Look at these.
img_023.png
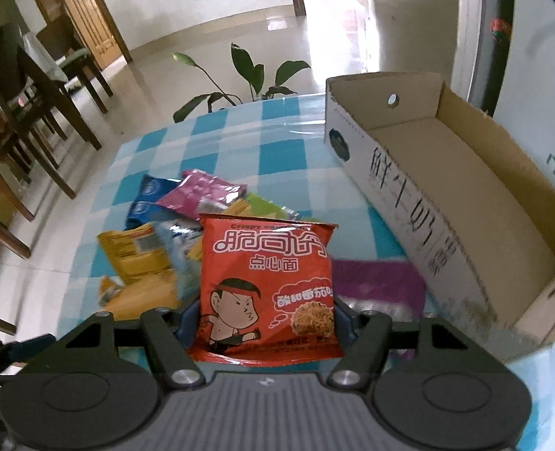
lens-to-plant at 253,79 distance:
65.9 centimetres
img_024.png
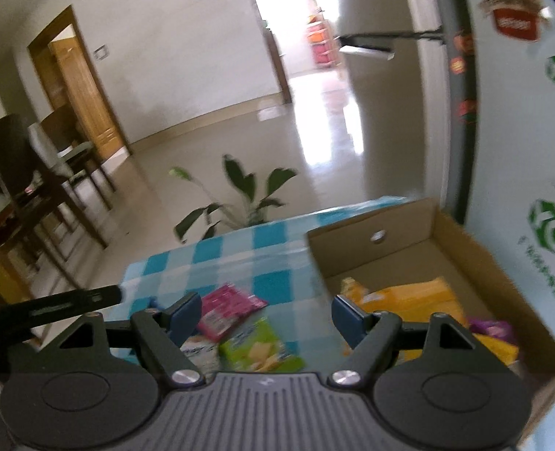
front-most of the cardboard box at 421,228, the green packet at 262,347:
The green packet
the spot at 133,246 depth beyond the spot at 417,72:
80.9 centimetres
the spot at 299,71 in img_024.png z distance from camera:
350.9 centimetres
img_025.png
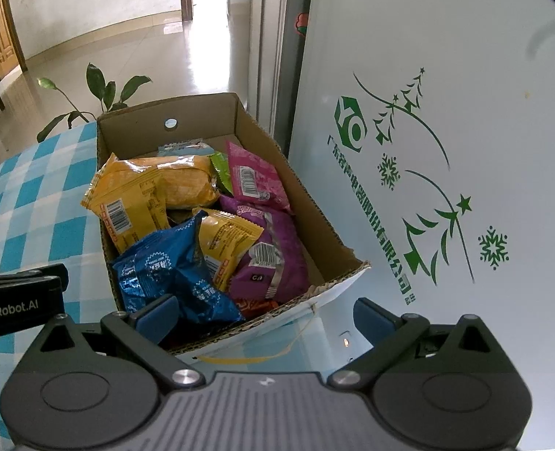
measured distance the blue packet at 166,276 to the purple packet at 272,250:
9.5 centimetres
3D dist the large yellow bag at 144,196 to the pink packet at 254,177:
10.6 centimetres
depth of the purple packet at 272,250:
22.6 centimetres
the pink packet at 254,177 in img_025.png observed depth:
26.2 centimetres
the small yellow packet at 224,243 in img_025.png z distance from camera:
21.2 centimetres
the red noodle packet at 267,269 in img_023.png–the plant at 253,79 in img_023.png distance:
67.2 centimetres
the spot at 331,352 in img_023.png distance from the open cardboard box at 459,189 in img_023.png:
24.4 centimetres
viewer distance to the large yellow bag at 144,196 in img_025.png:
20.5 centimetres
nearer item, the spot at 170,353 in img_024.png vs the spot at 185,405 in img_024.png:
The spot at 185,405 in img_024.png
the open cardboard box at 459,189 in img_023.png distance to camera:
25.1 centimetres
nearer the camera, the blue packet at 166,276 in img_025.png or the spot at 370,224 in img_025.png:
The blue packet at 166,276 in img_025.png
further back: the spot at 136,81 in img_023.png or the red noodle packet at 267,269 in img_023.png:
The spot at 136,81 in img_023.png
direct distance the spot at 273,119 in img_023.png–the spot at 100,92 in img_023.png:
213.8 centimetres
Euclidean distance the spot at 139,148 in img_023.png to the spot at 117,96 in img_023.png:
159.6 centimetres
